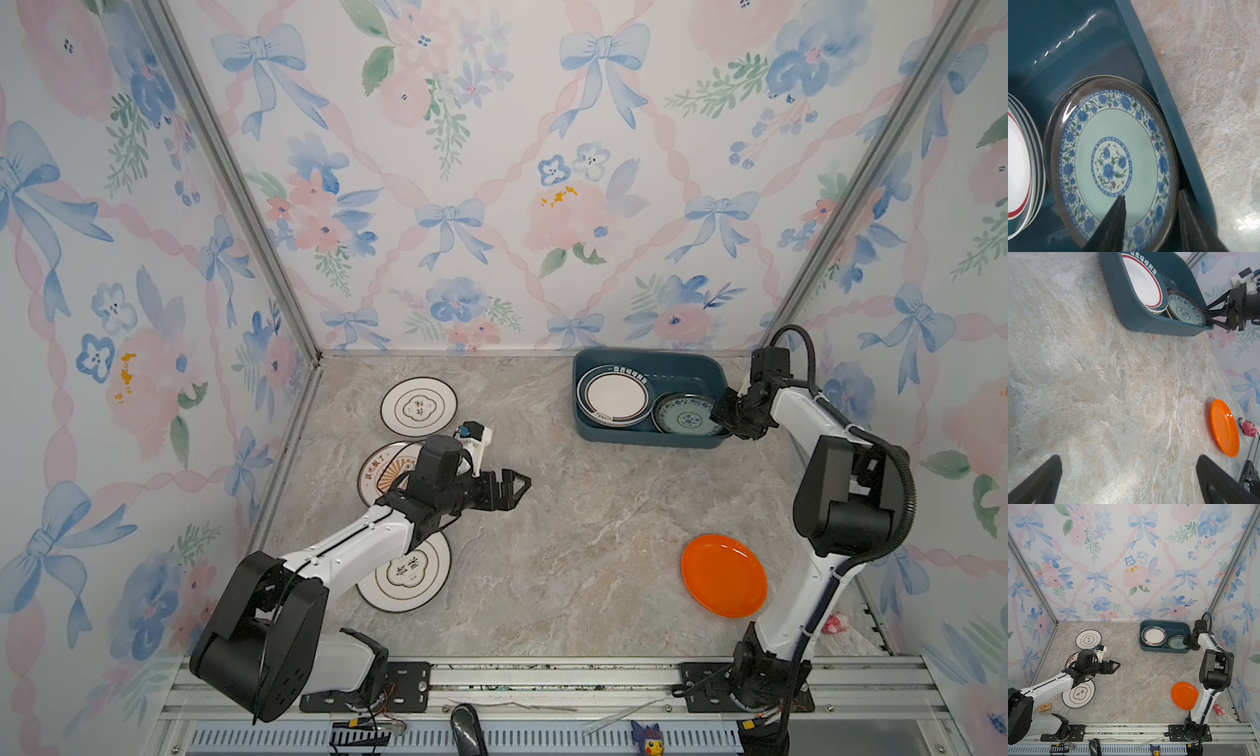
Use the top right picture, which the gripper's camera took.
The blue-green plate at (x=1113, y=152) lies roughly 0.070 m from the fingertips.
